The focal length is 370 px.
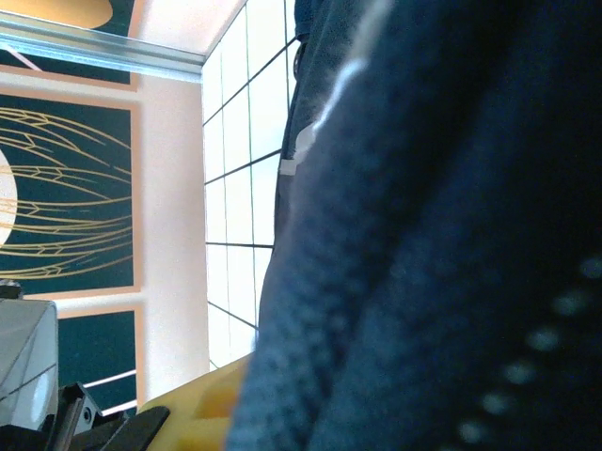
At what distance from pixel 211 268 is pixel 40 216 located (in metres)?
0.275

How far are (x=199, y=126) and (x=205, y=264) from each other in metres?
0.252

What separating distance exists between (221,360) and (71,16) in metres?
0.560

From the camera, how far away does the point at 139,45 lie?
613mm

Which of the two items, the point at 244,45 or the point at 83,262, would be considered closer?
the point at 244,45

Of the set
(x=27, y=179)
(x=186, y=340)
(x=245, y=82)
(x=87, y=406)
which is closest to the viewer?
(x=87, y=406)

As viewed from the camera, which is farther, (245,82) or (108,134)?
(108,134)

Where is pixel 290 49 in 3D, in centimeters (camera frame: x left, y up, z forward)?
(1.0, 17.6, 36.0)

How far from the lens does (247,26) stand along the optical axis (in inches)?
17.82

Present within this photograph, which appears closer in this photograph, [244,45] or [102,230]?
[244,45]

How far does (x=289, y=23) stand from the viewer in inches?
14.21

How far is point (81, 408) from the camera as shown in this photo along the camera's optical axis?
0.451 ft

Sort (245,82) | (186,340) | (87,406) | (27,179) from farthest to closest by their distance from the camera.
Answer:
(186,340) > (27,179) > (245,82) > (87,406)

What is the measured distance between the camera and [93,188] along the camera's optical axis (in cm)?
61.0

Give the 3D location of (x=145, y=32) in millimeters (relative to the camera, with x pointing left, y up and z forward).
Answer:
(247, 313, 584)

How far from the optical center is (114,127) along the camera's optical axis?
624 millimetres

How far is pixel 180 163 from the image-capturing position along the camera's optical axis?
665 mm

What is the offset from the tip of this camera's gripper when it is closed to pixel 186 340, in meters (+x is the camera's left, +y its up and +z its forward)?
(0.208, -0.166, 0.575)

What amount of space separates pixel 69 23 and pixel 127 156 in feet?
0.685

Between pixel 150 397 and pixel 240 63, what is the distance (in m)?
0.570

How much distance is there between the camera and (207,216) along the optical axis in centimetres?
61.7

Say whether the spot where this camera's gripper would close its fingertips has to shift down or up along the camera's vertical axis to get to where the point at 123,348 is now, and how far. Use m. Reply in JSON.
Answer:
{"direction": "down", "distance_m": 0.168}

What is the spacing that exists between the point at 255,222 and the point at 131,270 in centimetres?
31.4

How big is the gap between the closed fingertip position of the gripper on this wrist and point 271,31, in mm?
392

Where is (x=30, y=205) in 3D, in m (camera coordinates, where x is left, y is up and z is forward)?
(0.418, 0.038, 0.569)

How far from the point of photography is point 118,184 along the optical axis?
24.68 inches
